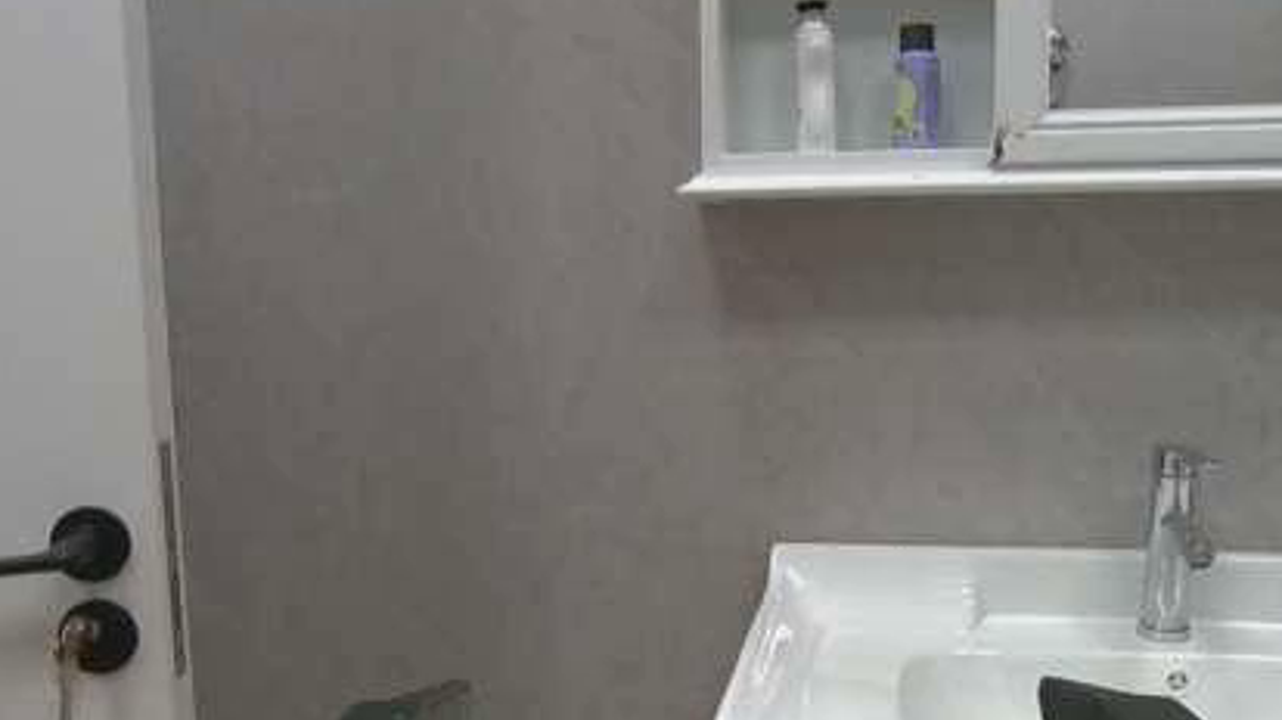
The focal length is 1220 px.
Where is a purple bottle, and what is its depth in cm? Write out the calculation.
Position in the image: (920, 94)
Opposite edges: (917, 23), (917, 147)
Span in pixels = 147 - 23 = 124 px
True span ≈ 11.5 cm
Distance = focal length × true span / span in pixels = 1220 × 11.5 / 124 = 113.1 cm
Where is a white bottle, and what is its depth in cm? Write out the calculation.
Position in the image: (808, 41)
Opposite edges: (814, 1), (814, 153)
Span in pixels = 153 - 1 = 152 px
True span ≈ 14.2 cm
Distance = focal length × true span / span in pixels = 1220 × 14.2 / 152 = 114.0 cm
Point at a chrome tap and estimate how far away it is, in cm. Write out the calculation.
Position in the image: (1174, 538)
Opposite edges: (1170, 639), (1191, 448)
Span in pixels = √((1191 - 1170)² + (639 - 448)²) = 192 px
True span ≈ 18.9 cm
Distance = focal length × true span / span in pixels = 1220 × 18.9 / 192 = 120.1 cm
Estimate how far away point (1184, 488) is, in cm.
112.1
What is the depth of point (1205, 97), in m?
1.10
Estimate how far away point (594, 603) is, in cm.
133.1
